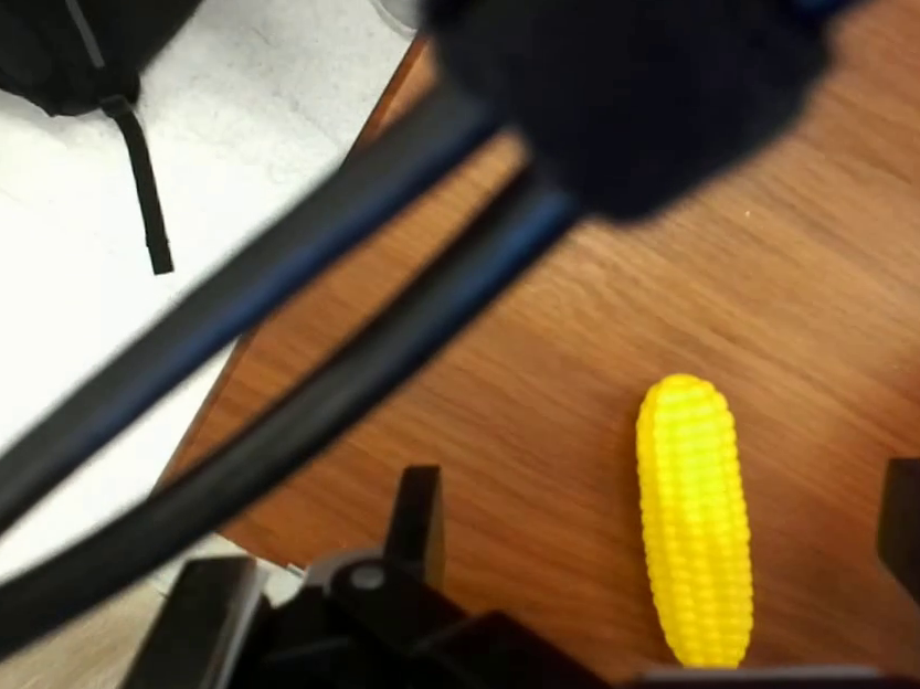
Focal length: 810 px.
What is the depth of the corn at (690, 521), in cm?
22.9
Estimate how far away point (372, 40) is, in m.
1.043
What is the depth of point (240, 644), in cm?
10.1
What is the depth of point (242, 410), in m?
0.252
